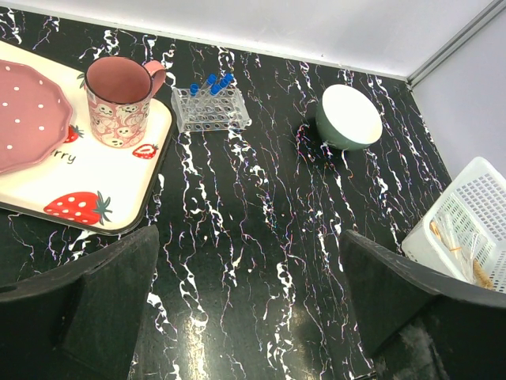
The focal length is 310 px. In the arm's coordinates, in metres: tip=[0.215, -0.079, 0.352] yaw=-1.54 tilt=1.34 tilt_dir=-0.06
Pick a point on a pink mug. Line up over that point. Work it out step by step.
Pink mug: pixel (122, 86)
Going straight down, the gripper lands at: (162, 305)
Error right in the picture ≈ -0.110 m
Error up in the picture ≈ 0.298 m
Picture right, in the arm's axes = (cos(yaw), sin(yaw)) = (cos(-1.54), sin(-1.54)) = (0.031, -1.000)
Picture up, in the arm's axes = (-sin(yaw), cos(yaw)) = (1.000, 0.031)
Move = error right · picture right + error up · picture up = -0.110 · (0.031, -1.000) + 0.298 · (1.000, 0.031) = (0.295, 0.119) m
Target = tip + move = (0.215, -0.079) + (0.295, 0.119) = (0.510, 0.040) m
Distance to move = √(0.295² + 0.119²) = 0.318 m
Lined up to begin with (within 0.02 m)? 0.318 ≥ 0.02, so no
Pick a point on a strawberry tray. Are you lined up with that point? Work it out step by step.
Strawberry tray: pixel (92, 186)
Going straight down, the gripper lands at: (162, 305)
Error right in the picture ≈ -0.127 m
Error up in the picture ≈ 0.165 m
Picture right, in the arm's axes = (cos(yaw), sin(yaw)) = (cos(-1.54), sin(-1.54)) = (0.031, -1.000)
Picture up, in the arm's axes = (-sin(yaw), cos(yaw)) = (1.000, 0.031)
Move = error right · picture right + error up · picture up = -0.127 · (0.031, -1.000) + 0.165 · (1.000, 0.031) = (0.161, 0.132) m
Target = tip + move = (0.215, -0.079) + (0.161, 0.132) = (0.376, 0.053) m
Distance to move = √(0.161² + 0.132²) = 0.208 m
Lined up (within 0.02 m)? 0.208 ≥ 0.02, so no
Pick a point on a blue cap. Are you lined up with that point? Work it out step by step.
Blue cap: pixel (194, 89)
Going straight down, the gripper lands at: (162, 305)
Error right in the picture ≈ -0.004 m
Error up in the picture ≈ 0.331 m
Picture right, in the arm's axes = (cos(yaw), sin(yaw)) = (cos(-1.54), sin(-1.54)) = (0.031, -1.000)
Picture up, in the arm's axes = (-sin(yaw), cos(yaw)) = (1.000, 0.031)
Move = error right · picture right + error up · picture up = -0.004 · (0.031, -1.000) + 0.331 · (1.000, 0.031) = (0.331, 0.014) m
Target = tip + move = (0.215, -0.079) + (0.331, 0.014) = (0.546, -0.065) m
Distance to move = √(0.331² + 0.014²) = 0.331 m
Lined up (within 0.02 m)? 0.331 ≥ 0.02, so no
